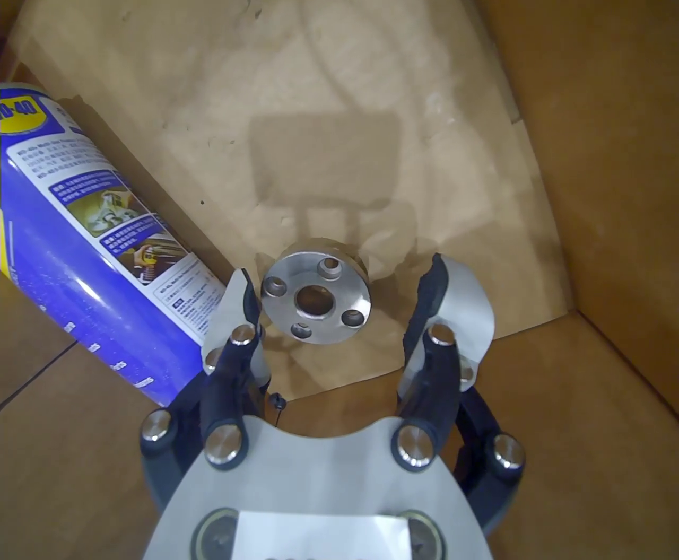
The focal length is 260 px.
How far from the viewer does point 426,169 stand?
0.364 ft

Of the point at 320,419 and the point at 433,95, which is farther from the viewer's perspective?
the point at 320,419

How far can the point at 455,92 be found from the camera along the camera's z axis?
0.095 metres

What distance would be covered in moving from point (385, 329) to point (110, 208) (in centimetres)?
15.2

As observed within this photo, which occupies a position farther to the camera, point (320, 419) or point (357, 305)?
point (320, 419)

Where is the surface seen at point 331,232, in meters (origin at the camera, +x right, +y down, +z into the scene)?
(0.001, -0.019, 0.131)

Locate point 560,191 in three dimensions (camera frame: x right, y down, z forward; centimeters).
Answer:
(10.0, -3.4, 10.0)

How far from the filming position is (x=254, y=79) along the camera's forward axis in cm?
10.2

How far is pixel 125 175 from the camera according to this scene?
0.131 meters

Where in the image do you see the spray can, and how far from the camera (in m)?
(79, 239), 0.092 m

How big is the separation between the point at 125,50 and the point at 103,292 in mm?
106

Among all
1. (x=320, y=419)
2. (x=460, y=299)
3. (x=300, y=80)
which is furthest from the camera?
(x=320, y=419)

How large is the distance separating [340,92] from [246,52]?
41mm

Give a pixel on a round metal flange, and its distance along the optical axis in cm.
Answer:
(315, 300), 11.7 cm

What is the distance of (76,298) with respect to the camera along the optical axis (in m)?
0.093

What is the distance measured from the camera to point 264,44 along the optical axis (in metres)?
0.096

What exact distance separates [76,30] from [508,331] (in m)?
0.268

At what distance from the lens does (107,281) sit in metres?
0.097

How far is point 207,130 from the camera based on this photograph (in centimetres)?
11.5
